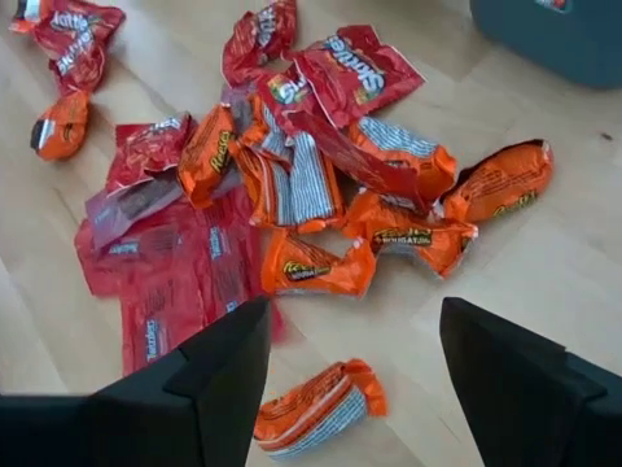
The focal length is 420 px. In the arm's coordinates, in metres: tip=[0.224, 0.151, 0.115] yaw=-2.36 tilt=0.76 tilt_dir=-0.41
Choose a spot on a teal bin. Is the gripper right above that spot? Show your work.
Teal bin: at (599, 40)
Where the gripper would land: (417, 344)
Offset right in the image ≈ 0.105 m
Offset up in the image ≈ 0.143 m
Image right, in the arm's axes = (cos(yaw), sin(yaw)) = (cos(-2.36), sin(-2.36)) = (-0.710, -0.704)
Image up, in the arm's axes = (-sin(yaw), cos(yaw)) = (0.704, -0.710)
Move = offset right × image right + offset up × image up = 0.105 × (-0.710, -0.704) + 0.143 × (0.704, -0.710) = (0.026, -0.175) m
New position = tip + move = (0.224, 0.151) + (0.026, -0.175) = (0.250, -0.024) m
Distance to move = √(0.026² + (-0.175)²) = 0.177 m
Lined up (within 0.02 m)? 0.177 ≥ 0.02, so no
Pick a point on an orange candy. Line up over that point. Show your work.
Orange candy: at (303, 270)
Where the gripper would land: (417, 344)
Offset right in the image ≈ -0.056 m
Offset up in the image ≈ 0.040 m
Image right, in the arm's axes = (cos(yaw), sin(yaw)) = (cos(-2.36), sin(-2.36)) = (-0.710, -0.704)
Image up, in the arm's axes = (-sin(yaw), cos(yaw)) = (0.704, -0.710)
Move = offset right × image right + offset up × image up = -0.056 × (-0.710, -0.704) + 0.040 × (0.704, -0.710) = (0.068, 0.011) m
New position = tip + move = (0.224, 0.151) + (0.068, 0.011) = (0.292, 0.162) m
Distance to move = √(0.068² + 0.011²) = 0.069 m
Lined up before the move (within 0.02 m)? 0.069 ≥ 0.02, so no
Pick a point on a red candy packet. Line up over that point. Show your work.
Red candy packet: at (360, 75)
Where the gripper would land: (417, 344)
Offset right in the image ≈ -0.023 m
Offset up in the image ≈ 0.176 m
Image right, in the arm's axes = (cos(yaw), sin(yaw)) = (cos(-2.36), sin(-2.36)) = (-0.710, -0.704)
Image up, in the arm's axes = (-sin(yaw), cos(yaw)) = (0.704, -0.710)
Move = offset right × image right + offset up × image up = -0.023 × (-0.710, -0.704) + 0.176 × (0.704, -0.710) = (0.140, -0.109) m
New position = tip + move = (0.224, 0.151) + (0.140, -0.109) = (0.364, 0.042) m
Distance to move = √(0.140² + (-0.109)²) = 0.177 m
Lined up before the move (within 0.02 m)? 0.177 ≥ 0.02, so no
